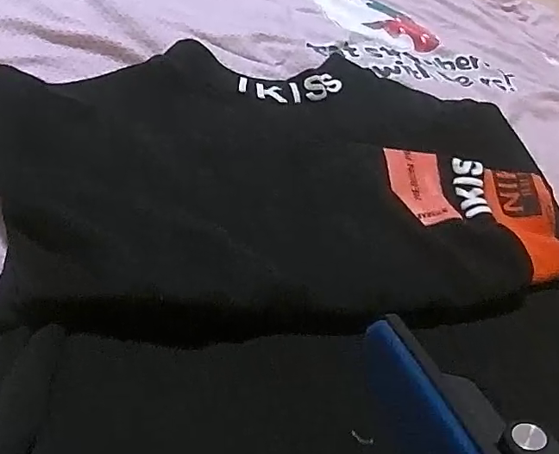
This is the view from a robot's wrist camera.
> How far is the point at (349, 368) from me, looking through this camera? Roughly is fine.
23 cm
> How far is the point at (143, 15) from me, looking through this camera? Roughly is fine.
40 cm
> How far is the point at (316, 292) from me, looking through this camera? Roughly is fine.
24 cm
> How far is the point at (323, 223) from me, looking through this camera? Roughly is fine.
28 cm
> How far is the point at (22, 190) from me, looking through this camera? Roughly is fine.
22 cm
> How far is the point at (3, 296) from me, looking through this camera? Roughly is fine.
19 cm
